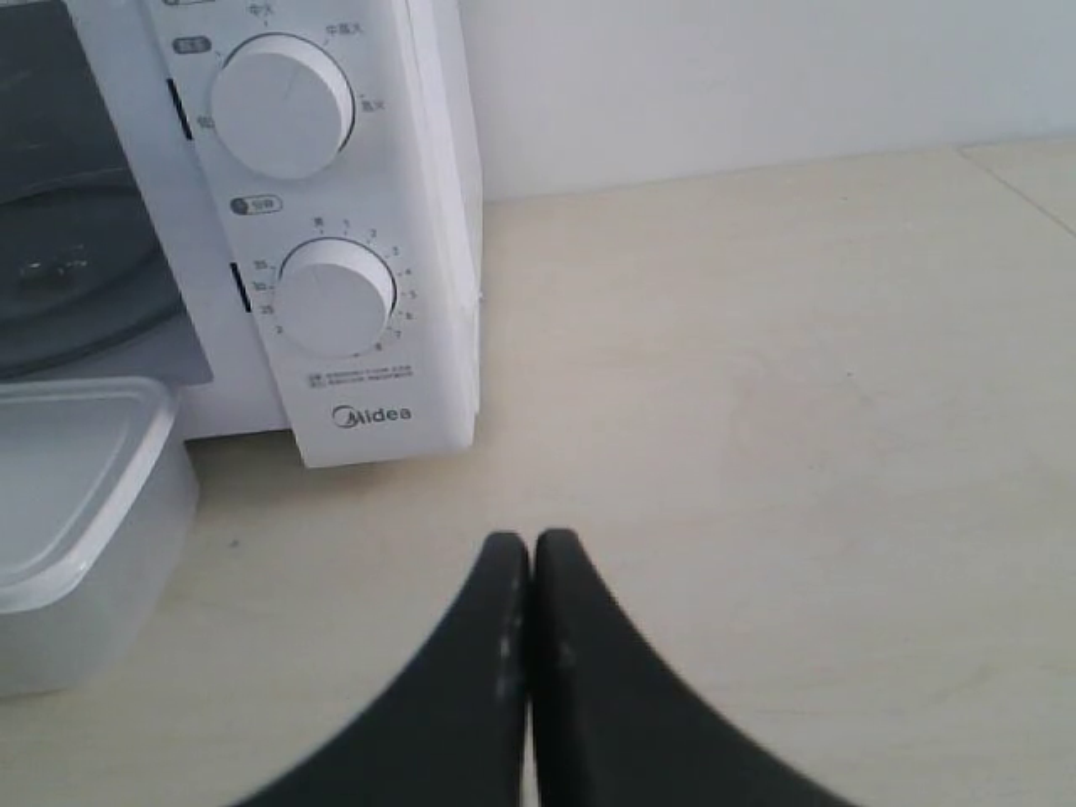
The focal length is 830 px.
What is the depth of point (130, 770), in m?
0.305
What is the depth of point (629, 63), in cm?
62.2
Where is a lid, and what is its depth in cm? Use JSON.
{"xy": [79, 441], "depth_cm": 36.2}
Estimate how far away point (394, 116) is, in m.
0.301
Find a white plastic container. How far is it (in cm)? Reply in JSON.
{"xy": [98, 488], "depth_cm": 33.7}
